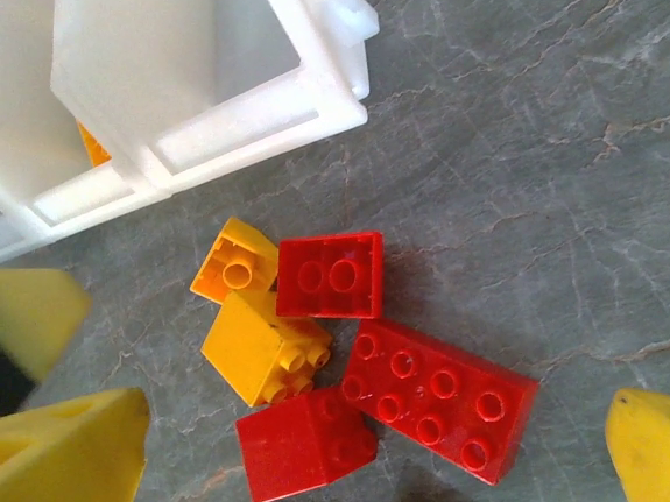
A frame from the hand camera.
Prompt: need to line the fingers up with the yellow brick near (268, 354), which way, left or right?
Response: Left

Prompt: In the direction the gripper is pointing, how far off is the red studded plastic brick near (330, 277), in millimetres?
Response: 84 mm

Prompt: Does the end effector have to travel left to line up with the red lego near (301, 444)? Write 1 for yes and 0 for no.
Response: 1

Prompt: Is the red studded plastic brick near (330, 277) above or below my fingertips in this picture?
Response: Above

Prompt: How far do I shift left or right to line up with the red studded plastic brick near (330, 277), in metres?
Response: 0.019 m left

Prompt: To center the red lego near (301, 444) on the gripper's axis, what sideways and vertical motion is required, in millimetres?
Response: 28 mm left, 65 mm down

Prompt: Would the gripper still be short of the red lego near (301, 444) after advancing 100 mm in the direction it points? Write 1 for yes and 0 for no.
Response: 0

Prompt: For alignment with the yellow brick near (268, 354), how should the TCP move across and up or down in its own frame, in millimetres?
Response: 43 mm left, 45 mm down

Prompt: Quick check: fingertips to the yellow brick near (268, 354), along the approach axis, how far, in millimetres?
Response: 70 mm

